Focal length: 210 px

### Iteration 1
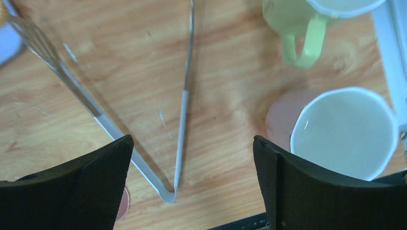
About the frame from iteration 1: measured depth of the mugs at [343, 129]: 20.0 cm

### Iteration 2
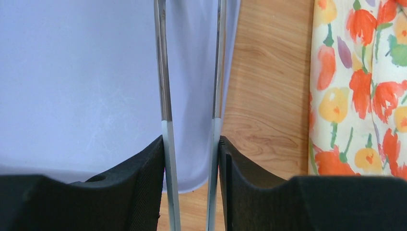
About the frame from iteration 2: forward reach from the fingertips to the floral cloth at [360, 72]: 7.2 cm
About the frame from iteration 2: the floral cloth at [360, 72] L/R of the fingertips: right
